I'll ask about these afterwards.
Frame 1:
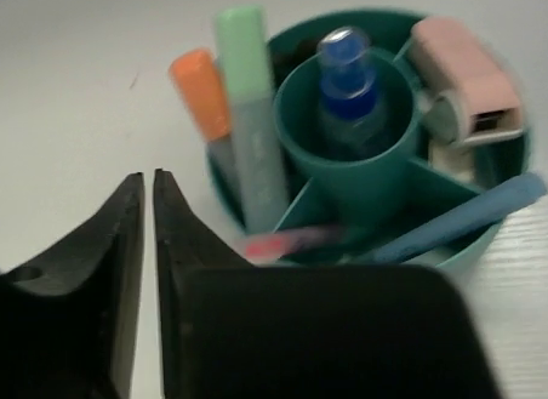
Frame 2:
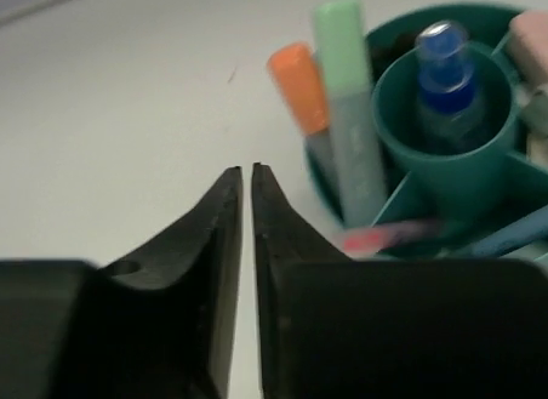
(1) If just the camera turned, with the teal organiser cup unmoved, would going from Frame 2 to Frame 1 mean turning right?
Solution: yes
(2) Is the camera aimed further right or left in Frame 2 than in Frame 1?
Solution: left
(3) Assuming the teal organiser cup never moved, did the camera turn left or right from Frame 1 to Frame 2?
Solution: left
